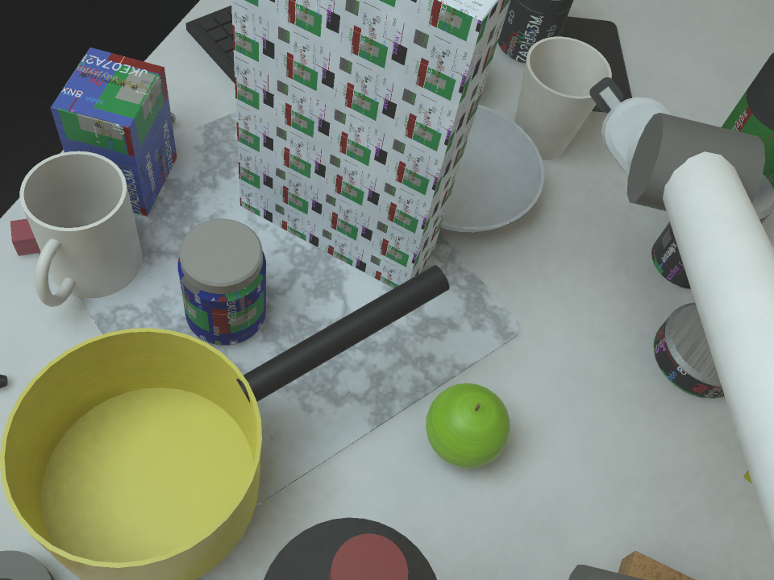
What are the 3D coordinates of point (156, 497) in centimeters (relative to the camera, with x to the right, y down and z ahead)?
(-17.5, 15.8, 61.9)

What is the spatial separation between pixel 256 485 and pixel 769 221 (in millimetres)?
606

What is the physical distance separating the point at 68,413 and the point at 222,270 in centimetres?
16.2

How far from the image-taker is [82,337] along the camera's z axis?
68.8 centimetres

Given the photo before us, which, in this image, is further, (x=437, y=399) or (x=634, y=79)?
(x=634, y=79)

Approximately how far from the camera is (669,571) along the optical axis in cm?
61.6

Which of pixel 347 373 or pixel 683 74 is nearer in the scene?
pixel 347 373

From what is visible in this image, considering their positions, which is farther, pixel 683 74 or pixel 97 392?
pixel 683 74

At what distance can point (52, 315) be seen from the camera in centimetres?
69.5

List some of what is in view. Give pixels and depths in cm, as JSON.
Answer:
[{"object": "pot", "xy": [158, 443], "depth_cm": 64.1}, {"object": "mug", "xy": [85, 249], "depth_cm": 64.5}]

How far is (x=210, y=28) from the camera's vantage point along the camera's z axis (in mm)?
879

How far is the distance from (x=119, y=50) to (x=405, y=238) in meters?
1.643

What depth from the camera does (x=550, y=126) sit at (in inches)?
31.89

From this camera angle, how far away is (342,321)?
600 millimetres

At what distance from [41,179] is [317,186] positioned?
0.224 m

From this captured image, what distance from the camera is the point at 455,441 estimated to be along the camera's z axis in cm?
62.5

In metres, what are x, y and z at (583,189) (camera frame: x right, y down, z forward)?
(0.205, -0.105, 0.847)

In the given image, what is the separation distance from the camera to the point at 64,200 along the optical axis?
69.9 cm
